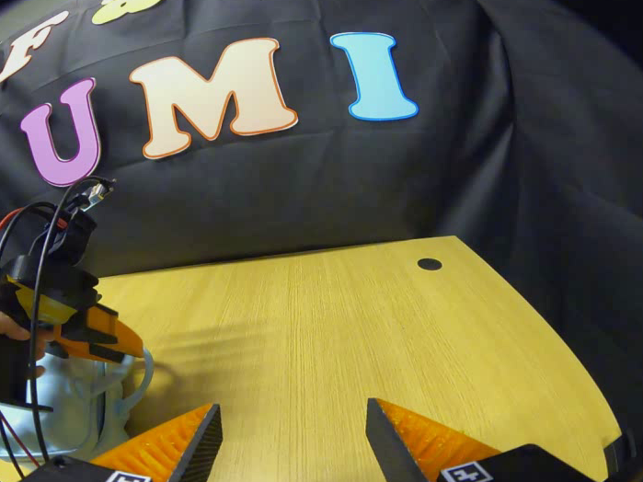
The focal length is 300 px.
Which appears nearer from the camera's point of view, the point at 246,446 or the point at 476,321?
the point at 246,446

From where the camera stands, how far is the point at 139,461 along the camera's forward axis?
6.2cm

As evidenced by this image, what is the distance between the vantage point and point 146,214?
645 millimetres

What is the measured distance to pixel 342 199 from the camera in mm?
706

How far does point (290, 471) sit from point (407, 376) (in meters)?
0.217

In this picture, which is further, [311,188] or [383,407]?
[311,188]

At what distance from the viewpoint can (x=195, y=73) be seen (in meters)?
0.533

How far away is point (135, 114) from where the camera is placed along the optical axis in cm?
53.9

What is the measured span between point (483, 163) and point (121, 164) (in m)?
0.925

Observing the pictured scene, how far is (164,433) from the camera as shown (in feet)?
0.289

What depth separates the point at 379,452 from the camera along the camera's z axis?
0.105m

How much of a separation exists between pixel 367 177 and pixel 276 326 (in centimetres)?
43.7

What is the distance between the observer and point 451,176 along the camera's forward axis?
0.706 metres

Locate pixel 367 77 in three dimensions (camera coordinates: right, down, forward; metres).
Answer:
(0.119, -0.441, 0.589)

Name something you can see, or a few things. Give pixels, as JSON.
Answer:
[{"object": "suitcase", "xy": [68, 407]}]

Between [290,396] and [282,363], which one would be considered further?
[282,363]

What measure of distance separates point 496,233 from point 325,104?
2.028ft

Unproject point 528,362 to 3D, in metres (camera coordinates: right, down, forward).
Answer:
(0.330, 0.191, 0.333)
